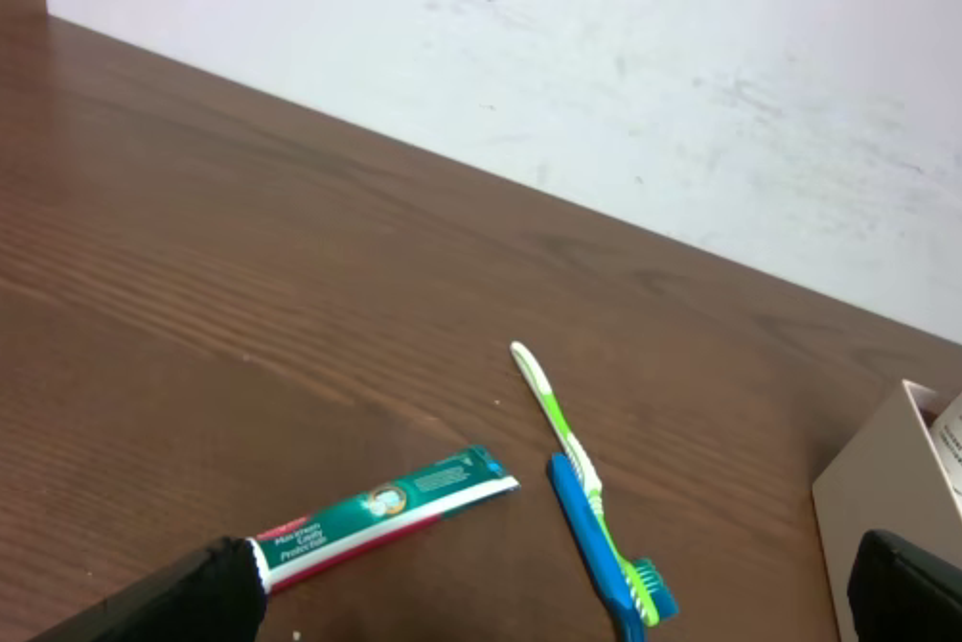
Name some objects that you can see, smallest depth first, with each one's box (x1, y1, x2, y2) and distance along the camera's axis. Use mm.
1. toothpaste tube: [249, 447, 519, 592], 227 mm
2. green toothbrush: [510, 341, 676, 627], 273 mm

